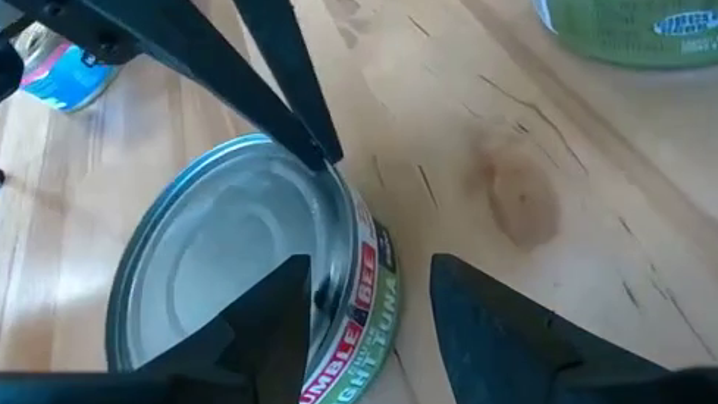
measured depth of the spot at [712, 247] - 10.5 cm
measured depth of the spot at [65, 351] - 19.7 cm
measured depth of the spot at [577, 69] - 13.9 cm
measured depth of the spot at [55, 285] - 22.4 cm
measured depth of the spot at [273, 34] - 10.4 cm
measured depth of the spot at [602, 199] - 12.0 cm
